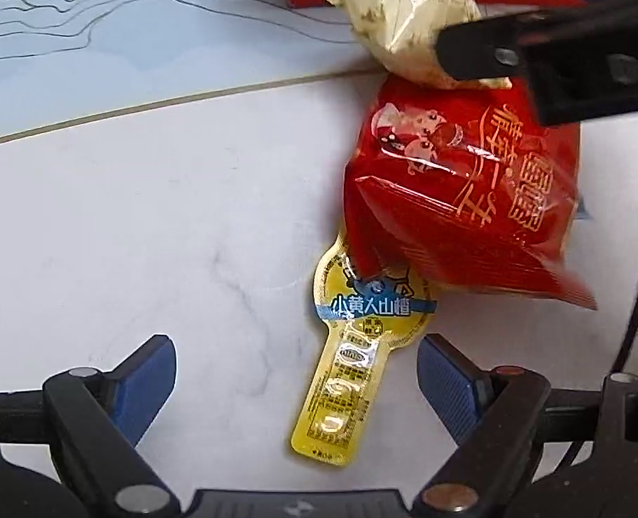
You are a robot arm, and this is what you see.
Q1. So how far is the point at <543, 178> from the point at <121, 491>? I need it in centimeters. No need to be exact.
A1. 21

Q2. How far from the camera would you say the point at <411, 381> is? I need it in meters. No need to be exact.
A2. 0.22

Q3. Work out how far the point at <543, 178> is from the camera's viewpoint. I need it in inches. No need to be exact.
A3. 9

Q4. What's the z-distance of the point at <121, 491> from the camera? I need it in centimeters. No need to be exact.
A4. 6

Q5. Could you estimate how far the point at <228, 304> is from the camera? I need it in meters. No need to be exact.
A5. 0.23

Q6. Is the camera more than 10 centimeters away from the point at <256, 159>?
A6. Yep.

